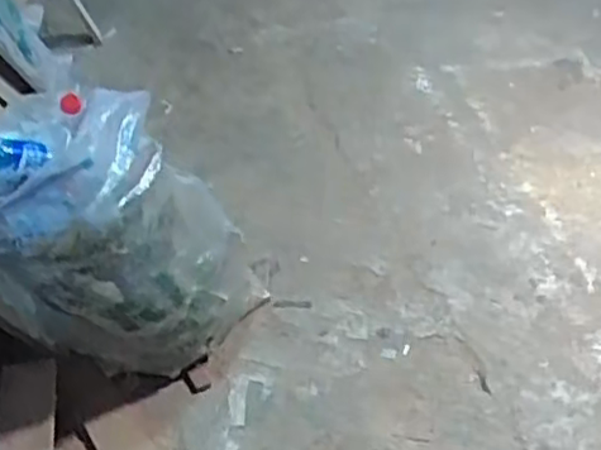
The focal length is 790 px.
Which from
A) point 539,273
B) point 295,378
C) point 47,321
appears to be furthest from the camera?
point 539,273

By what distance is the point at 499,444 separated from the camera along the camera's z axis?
4.631 ft

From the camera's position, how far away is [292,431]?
4.698 ft

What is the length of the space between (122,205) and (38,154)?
153mm

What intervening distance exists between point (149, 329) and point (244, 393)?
0.25 m

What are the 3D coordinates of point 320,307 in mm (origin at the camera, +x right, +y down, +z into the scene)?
(44, 180, 1708)

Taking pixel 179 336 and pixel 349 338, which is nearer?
pixel 179 336

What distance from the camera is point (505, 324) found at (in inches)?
63.42

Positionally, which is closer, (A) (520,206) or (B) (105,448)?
(B) (105,448)

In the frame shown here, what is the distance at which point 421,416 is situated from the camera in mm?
1467

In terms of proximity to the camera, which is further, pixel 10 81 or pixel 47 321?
pixel 10 81

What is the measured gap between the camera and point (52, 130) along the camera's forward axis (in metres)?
1.20

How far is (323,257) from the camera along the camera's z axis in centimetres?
180.8

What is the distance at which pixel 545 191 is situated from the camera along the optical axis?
2043 mm

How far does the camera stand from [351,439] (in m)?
1.42

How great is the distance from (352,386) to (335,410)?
0.07 meters

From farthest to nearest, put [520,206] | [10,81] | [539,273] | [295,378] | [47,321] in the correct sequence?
[10,81] → [520,206] → [539,273] → [295,378] → [47,321]

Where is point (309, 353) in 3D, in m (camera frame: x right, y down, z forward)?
(0.018, 0.263, 1.611)

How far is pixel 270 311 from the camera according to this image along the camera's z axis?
1.70 meters

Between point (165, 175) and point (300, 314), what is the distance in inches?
20.51

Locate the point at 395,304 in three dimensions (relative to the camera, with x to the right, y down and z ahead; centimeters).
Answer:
(20.3, 17.0, 169.9)

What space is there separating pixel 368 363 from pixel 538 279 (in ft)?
1.45

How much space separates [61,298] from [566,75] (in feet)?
6.13
